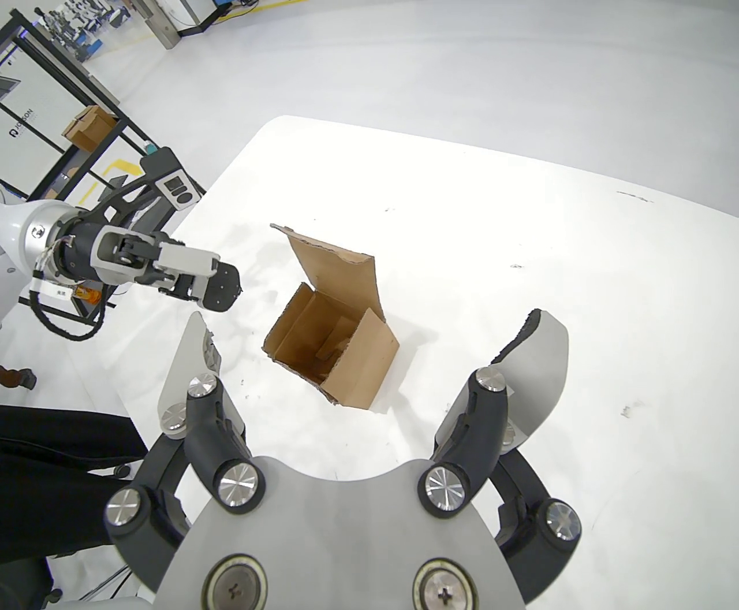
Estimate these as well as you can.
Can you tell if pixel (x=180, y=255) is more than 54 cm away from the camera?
no
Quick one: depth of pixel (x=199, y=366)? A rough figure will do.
10 cm
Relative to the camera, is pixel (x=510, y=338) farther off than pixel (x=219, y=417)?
yes
